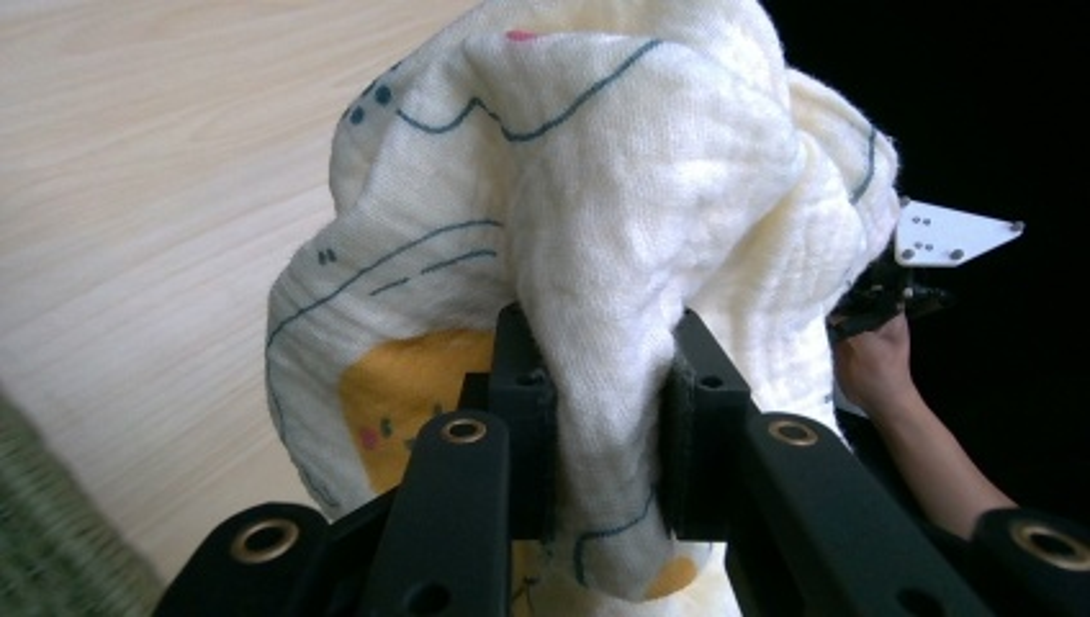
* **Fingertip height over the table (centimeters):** 21.7
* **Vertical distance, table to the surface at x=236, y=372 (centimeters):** 0.0
